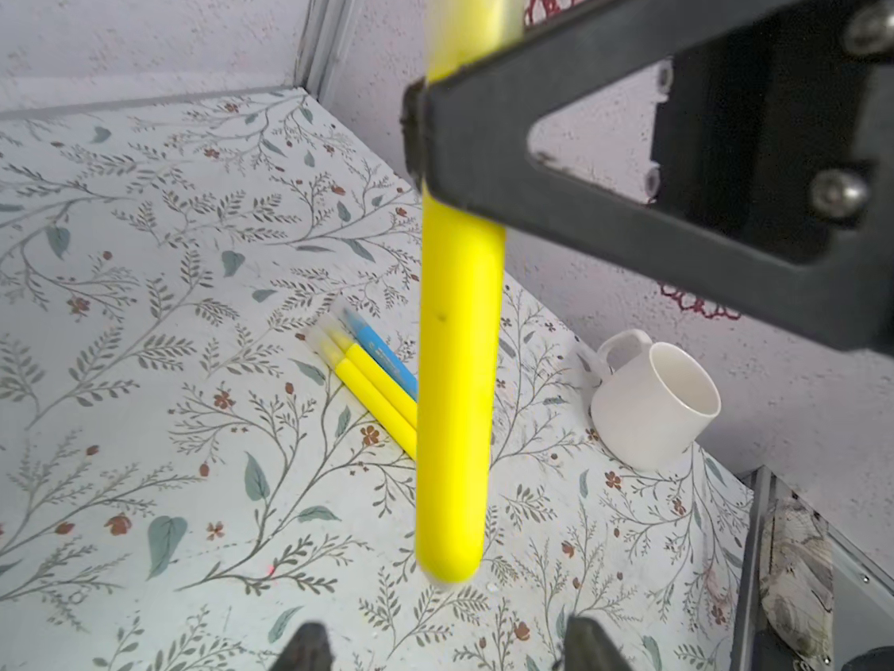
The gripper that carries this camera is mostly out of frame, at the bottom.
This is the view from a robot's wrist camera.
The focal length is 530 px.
Give the end-effector-frame move to the yellow pen near (459, 368), all three parts. Reply in plain English.
Answer:
Measured from the fingertips in the gripper frame, the yellow pen near (459, 368) lies 0.0 inches left, 2.0 inches up and 0.2 inches forward.
